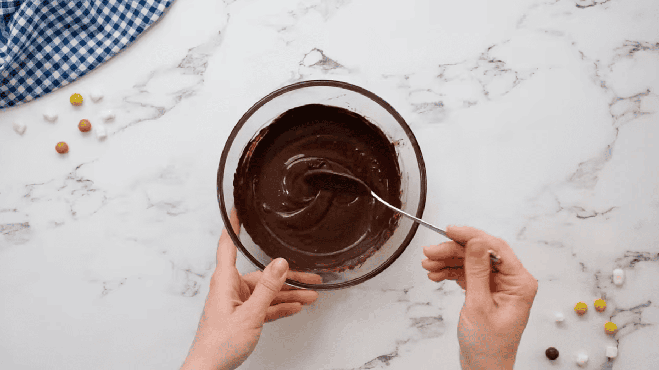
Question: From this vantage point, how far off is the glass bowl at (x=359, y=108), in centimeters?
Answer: ~63.5 centimeters

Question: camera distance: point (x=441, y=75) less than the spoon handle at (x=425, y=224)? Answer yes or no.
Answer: No

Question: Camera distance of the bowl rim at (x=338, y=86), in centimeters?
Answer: ~61.1 centimeters

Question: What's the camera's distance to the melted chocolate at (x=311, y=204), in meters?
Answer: ~0.619 meters

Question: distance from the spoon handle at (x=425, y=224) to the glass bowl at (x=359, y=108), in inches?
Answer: ~5.8 inches

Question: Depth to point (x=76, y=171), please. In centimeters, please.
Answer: ~67.1 centimeters

